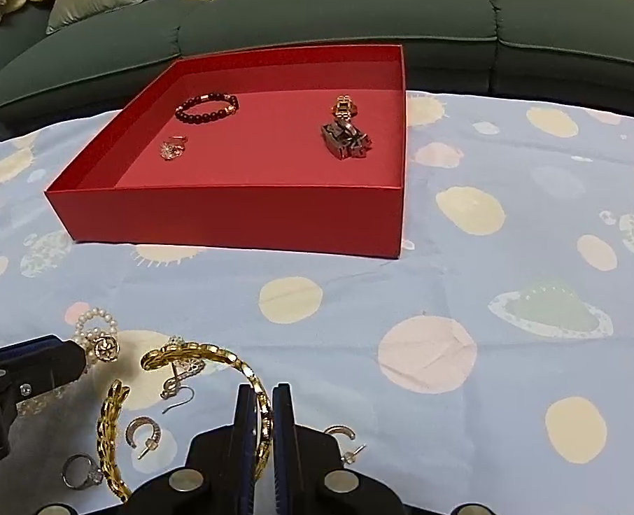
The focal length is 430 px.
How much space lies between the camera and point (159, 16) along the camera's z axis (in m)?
0.941

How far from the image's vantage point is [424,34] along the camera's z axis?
790 millimetres

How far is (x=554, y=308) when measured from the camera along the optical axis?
210 mm

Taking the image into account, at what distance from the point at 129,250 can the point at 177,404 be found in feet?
0.433

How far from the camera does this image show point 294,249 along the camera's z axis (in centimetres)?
25.9

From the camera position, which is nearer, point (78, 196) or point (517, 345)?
point (517, 345)

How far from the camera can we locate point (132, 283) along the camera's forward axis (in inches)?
10.11

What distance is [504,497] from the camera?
147mm

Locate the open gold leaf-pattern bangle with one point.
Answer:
[213,351]

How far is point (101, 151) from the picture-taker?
31.7cm

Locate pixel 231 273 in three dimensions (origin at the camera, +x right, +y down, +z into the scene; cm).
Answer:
(-5.1, 1.0, 25.3)

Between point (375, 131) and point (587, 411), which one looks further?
point (375, 131)

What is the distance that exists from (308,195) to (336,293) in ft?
0.180

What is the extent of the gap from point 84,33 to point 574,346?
51.48 inches

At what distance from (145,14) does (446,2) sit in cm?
76.8

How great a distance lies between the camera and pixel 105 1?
109.1 centimetres

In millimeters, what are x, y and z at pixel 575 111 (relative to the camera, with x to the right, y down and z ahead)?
(265, -149, 361)

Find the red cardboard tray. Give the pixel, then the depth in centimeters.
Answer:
[236, 222], 25.1 centimeters

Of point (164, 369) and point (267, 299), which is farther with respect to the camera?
point (267, 299)
